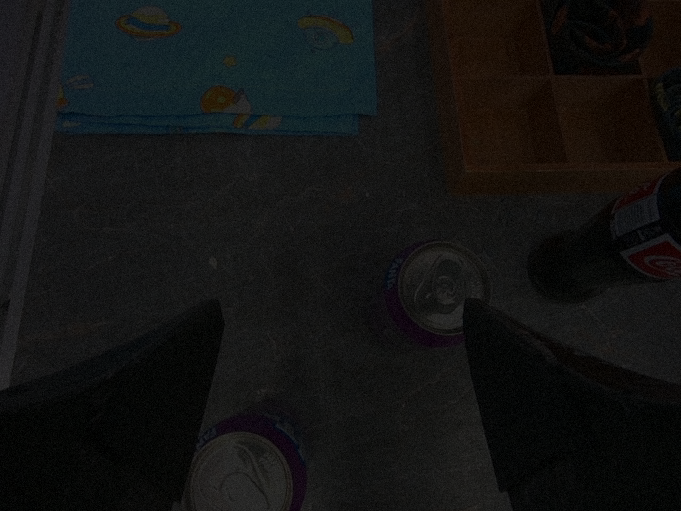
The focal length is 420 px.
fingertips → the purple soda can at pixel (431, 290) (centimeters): 10
